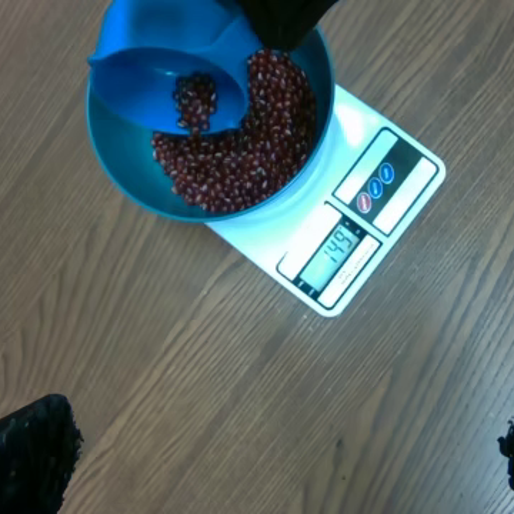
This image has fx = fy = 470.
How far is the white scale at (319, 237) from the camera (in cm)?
36.8
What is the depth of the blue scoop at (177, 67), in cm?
24.6
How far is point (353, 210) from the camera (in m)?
0.362
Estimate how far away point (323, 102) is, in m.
0.320
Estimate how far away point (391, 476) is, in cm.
36.1
